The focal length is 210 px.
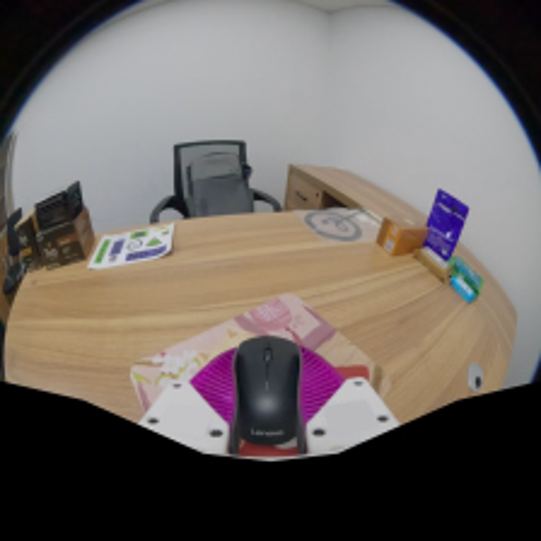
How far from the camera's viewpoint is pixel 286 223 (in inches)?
20.07

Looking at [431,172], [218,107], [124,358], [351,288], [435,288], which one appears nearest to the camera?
[124,358]

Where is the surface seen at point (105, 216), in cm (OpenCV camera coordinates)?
(-131.5, -42.2, 123.8)

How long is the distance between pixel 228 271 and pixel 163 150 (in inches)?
53.58

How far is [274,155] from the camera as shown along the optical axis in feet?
4.810

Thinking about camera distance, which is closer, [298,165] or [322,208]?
[322,208]

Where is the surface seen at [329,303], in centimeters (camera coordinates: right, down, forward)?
(9.0, 5.2, 31.5)

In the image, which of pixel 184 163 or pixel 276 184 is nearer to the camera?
pixel 184 163

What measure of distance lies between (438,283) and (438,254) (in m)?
0.135

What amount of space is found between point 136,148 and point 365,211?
4.900 ft

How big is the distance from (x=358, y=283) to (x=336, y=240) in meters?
0.148

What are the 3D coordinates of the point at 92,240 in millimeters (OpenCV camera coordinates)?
(-435, -71, 370)

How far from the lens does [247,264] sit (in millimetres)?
367

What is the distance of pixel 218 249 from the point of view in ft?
1.290

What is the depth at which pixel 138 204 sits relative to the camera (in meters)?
1.320

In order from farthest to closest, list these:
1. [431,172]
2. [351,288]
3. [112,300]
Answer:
1. [431,172]
2. [351,288]
3. [112,300]

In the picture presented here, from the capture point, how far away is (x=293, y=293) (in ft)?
1.062

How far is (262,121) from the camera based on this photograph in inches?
50.19

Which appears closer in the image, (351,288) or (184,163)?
(351,288)

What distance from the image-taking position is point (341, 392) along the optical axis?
0.087m

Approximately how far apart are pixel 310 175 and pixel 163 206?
77.3 centimetres

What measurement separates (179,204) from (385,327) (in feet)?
3.691

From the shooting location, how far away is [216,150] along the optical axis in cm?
101.7
